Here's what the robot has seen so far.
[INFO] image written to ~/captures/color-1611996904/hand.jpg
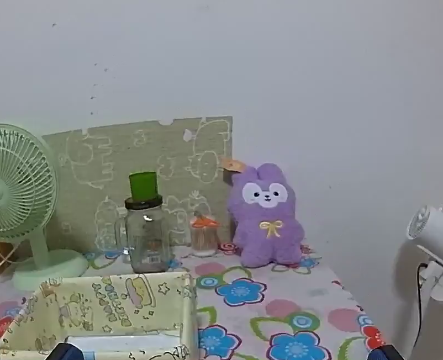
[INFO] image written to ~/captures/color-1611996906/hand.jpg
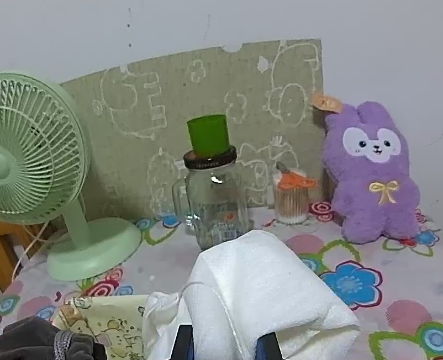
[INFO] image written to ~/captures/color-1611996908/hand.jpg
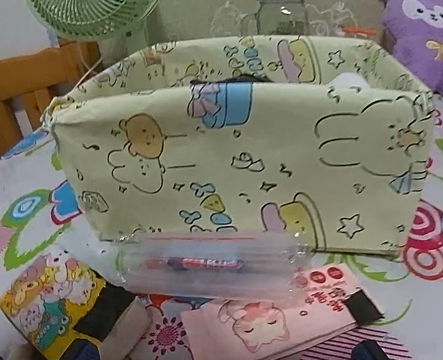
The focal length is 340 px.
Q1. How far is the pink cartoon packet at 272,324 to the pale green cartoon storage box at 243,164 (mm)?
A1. It's about 74 millimeters.

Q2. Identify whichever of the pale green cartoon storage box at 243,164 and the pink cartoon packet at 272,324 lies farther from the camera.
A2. Probably the pale green cartoon storage box.

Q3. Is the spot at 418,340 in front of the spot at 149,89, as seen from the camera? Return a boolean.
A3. True

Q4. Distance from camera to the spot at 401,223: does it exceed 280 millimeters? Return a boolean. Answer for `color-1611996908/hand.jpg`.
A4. False

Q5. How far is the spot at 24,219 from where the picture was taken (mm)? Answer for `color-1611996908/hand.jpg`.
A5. The spot at 24,219 sits about 261 millimeters away.

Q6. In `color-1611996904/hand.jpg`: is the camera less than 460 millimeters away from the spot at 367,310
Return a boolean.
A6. False

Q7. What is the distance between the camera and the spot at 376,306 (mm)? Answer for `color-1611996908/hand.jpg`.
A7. Somewhere near 148 millimeters.

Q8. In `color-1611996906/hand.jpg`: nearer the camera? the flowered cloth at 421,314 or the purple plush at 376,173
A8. It looks like the flowered cloth is nearer.

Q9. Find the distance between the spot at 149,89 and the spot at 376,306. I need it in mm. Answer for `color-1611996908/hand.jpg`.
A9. They're about 235 millimeters apart.

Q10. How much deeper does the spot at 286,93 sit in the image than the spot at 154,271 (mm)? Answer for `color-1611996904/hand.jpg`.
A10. The spot at 286,93 is 113 millimeters farther back.

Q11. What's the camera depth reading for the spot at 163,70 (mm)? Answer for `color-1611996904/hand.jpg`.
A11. The spot at 163,70 sits about 697 millimeters away.

